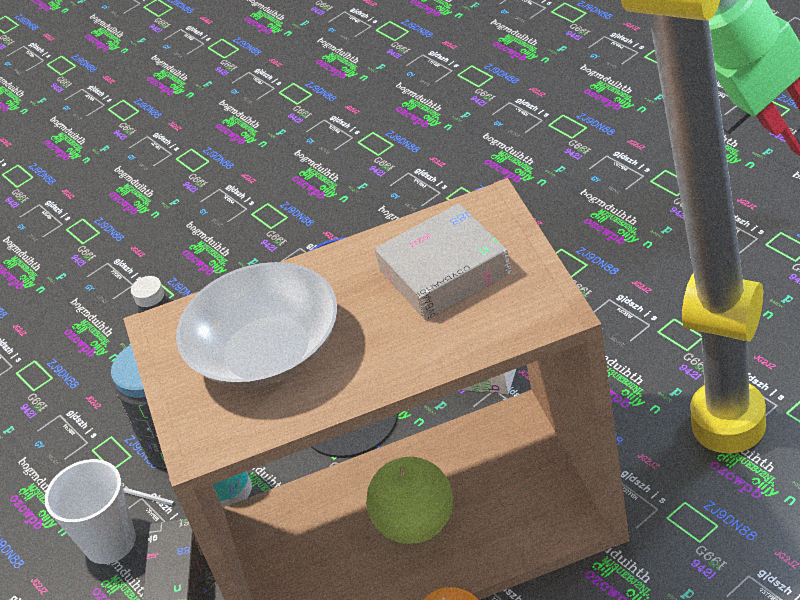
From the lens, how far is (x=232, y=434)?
1163 millimetres

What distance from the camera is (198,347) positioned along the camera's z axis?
1210 mm

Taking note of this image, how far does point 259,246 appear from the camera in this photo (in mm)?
1748

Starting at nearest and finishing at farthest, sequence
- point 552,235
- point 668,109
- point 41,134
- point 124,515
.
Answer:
point 668,109, point 124,515, point 552,235, point 41,134

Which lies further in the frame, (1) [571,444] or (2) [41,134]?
(2) [41,134]

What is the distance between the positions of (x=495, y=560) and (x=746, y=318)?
311 millimetres

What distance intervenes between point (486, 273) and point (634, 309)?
395 millimetres

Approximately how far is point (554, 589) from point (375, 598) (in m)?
0.160

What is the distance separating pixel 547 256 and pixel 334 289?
0.581ft

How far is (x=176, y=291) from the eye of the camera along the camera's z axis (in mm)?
1719

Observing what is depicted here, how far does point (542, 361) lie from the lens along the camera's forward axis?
1.390 m

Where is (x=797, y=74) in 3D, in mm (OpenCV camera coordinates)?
(379, -215, 1451)

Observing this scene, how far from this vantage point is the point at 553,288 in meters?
1.211

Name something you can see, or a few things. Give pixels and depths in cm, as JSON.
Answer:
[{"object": "box", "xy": [443, 261], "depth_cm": 121.6}, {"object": "cup", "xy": [87, 498], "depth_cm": 147.0}]

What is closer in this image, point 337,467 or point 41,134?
point 337,467

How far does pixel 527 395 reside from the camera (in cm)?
149.6

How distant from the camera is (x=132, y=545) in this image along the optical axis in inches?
57.80

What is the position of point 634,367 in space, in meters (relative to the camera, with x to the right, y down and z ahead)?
(0.233, 0.067, 1.514)
